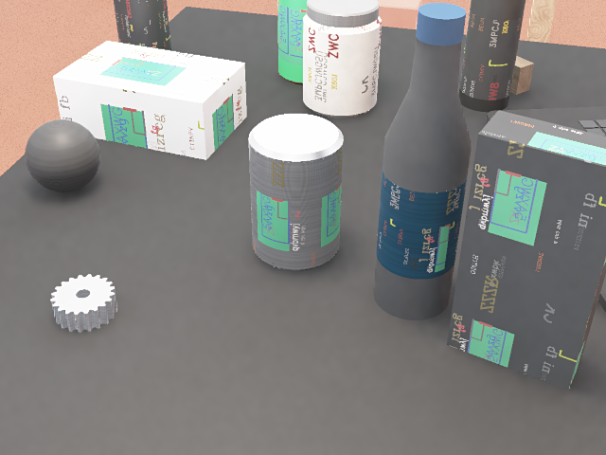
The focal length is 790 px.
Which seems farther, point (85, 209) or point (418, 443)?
point (85, 209)

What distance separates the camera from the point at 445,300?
607 mm

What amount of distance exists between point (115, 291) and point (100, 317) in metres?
0.023

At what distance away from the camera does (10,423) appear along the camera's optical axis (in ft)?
1.704

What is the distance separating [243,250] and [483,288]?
0.222m

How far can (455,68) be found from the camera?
506mm

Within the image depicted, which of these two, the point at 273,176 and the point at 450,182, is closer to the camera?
the point at 450,182

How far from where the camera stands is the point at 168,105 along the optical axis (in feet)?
2.552

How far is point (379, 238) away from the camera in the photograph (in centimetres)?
58.9

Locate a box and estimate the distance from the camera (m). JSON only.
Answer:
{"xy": [538, 243], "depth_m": 0.497}

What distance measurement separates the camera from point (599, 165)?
0.450 m

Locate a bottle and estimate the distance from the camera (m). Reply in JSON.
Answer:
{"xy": [424, 174], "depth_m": 0.529}

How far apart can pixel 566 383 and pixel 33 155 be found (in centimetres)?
48.4

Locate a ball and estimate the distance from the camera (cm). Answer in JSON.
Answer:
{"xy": [62, 155], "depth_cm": 70.6}

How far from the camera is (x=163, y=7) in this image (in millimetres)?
909

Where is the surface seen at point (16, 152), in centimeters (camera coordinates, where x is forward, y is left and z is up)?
(246.1, 88.3, 23.2)

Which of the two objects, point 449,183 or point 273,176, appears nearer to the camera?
point 449,183

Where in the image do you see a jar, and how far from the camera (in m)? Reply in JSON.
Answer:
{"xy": [341, 56], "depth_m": 0.829}

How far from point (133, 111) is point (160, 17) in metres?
0.168

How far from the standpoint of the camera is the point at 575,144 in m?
0.469

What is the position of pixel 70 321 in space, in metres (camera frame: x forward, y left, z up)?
(0.587, 0.171, -0.069)
